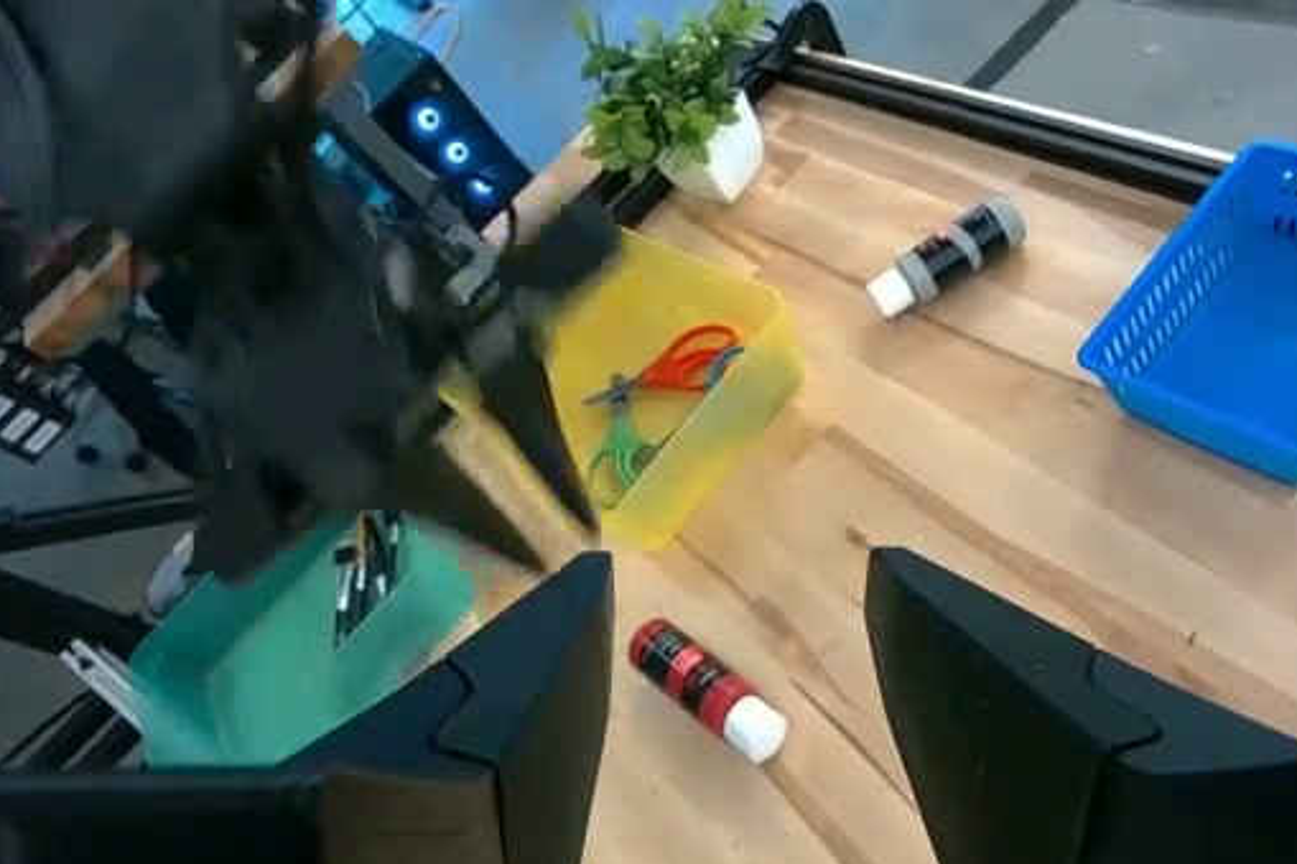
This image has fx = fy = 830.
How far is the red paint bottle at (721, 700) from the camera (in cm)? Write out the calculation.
Real size: about 10.4 cm
Edges: (638, 630), (778, 748)
Size in the image = sqrt((778 - 638)^2 + (748 - 630)^2) = 183 px
Distance from the camera = focal length * real size / size in the image = 830 * 10.4 / 183 = 47.2 cm
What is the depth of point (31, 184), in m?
0.194
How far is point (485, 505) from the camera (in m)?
0.319
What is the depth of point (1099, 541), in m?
0.412
